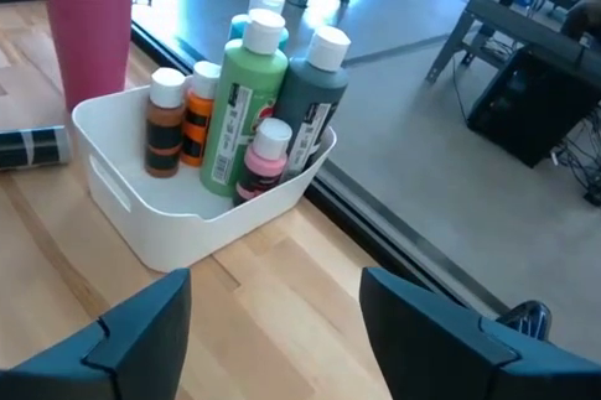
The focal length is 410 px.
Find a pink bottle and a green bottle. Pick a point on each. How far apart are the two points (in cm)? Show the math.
Pink bottle: pixel (91, 22), depth ≈ 34.5 cm
Green bottle: pixel (255, 62), depth ≈ 29.2 cm
Difference in the image plane ≈ 15.1 cm
Depth difference = 34.5 - 29.2 = 5.3 cm
Total distance = √(difference in the image plane² + depth difference²) = √(15.1² + 5.3²) = 16.0 cm
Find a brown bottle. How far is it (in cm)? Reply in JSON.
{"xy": [165, 107], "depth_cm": 33.2}
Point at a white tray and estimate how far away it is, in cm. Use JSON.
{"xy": [176, 222], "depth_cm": 26.2}
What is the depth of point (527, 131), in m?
2.17
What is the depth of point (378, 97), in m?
2.42
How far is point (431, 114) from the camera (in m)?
2.41
